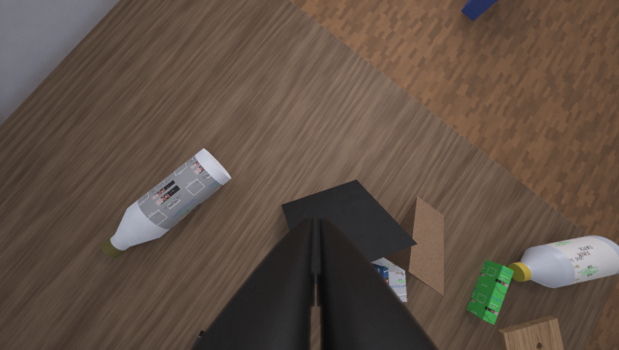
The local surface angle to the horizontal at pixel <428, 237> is 36°.
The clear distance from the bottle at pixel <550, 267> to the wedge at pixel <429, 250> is 13.5cm.
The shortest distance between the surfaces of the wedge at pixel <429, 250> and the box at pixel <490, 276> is 11.3cm.
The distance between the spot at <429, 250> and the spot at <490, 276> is 15.3cm.
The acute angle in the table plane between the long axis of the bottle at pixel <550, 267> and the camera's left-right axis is 8°.
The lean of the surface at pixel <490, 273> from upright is 0°.
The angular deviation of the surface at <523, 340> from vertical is 90°.
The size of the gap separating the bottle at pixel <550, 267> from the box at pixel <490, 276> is 0.6cm.
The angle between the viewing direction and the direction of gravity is 8°.
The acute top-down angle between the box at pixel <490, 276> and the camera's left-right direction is 64°.
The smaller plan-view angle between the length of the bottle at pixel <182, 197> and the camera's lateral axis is 41°.
